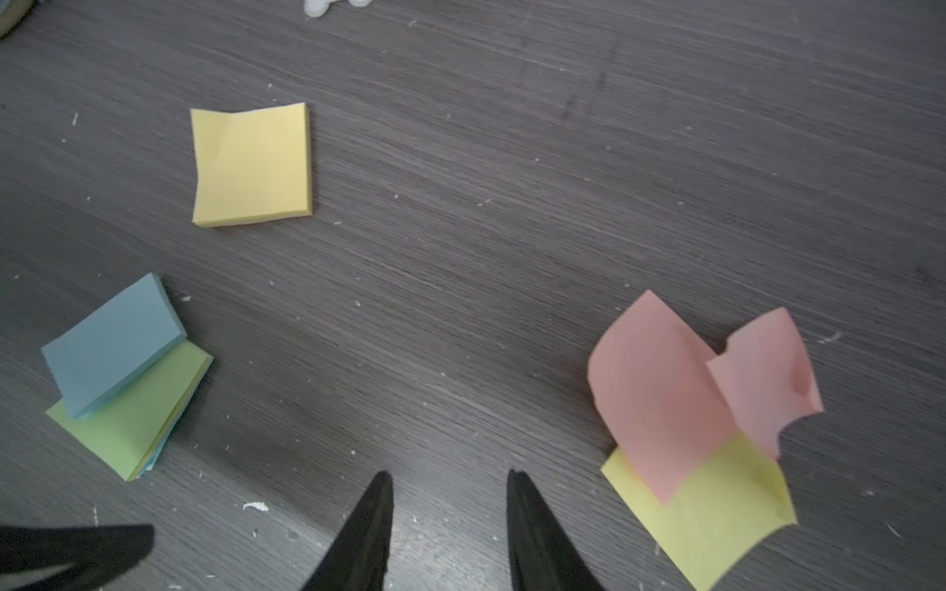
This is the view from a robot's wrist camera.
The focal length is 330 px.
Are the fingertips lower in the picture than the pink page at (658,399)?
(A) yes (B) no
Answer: (A) yes
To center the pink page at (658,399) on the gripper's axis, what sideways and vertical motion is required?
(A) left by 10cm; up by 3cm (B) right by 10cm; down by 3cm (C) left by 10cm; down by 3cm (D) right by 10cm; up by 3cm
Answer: (B) right by 10cm; down by 3cm
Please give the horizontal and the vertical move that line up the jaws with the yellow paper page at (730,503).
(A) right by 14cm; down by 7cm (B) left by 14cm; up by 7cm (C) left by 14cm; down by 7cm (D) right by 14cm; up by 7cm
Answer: (A) right by 14cm; down by 7cm
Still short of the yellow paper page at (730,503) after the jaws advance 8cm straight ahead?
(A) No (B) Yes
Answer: (A) No
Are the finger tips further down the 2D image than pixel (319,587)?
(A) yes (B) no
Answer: (B) no
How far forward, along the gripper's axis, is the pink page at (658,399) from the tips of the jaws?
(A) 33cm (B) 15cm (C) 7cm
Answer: (C) 7cm
